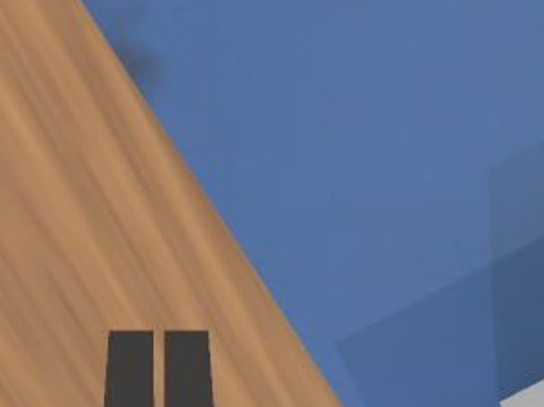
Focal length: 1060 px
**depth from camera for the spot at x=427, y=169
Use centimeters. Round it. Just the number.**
16

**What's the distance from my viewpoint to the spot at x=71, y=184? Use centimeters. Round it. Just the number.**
15

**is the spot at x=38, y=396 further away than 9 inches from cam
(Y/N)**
N

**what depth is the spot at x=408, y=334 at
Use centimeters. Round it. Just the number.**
17

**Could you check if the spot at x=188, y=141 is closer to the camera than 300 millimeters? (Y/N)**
Y

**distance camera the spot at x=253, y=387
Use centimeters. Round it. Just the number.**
17

